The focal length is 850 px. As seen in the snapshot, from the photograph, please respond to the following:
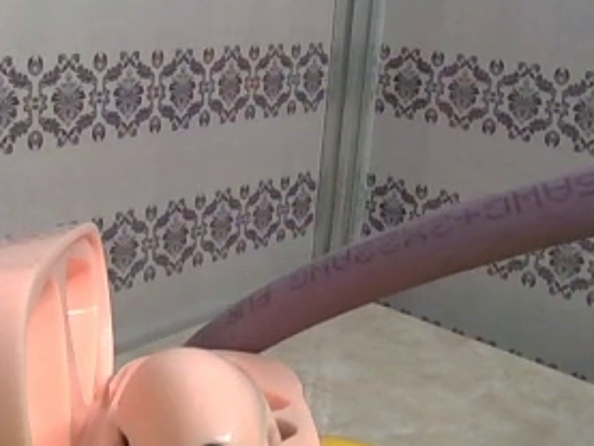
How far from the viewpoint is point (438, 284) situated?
0.87m

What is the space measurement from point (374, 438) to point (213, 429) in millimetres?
553

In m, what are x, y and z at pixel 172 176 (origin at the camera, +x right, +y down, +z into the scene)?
(-0.109, -0.040, 0.730)

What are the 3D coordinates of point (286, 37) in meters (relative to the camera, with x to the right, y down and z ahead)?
(-0.011, -0.177, 0.801)

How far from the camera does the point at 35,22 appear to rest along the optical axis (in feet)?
1.91

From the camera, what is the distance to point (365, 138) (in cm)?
88.5

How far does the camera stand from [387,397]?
656 millimetres

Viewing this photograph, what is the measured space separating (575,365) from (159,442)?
78.1 cm

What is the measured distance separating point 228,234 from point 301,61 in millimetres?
185

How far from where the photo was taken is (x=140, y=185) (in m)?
0.70

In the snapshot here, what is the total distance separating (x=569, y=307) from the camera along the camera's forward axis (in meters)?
0.79

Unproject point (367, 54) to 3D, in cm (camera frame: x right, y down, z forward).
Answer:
(7.0, -17.0, 85.8)

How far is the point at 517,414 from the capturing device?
2.143ft

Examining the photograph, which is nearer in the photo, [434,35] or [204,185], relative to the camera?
[204,185]

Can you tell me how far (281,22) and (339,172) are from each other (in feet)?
0.59

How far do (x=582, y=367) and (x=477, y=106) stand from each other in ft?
0.83

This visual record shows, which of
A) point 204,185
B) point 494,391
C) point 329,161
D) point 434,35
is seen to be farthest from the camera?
point 329,161

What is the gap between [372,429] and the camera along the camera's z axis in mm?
608

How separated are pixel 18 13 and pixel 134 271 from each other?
0.25 m

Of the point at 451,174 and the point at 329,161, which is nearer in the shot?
the point at 451,174

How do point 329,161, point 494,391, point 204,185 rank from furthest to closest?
1. point 329,161
2. point 204,185
3. point 494,391

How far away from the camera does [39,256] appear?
0.07 metres
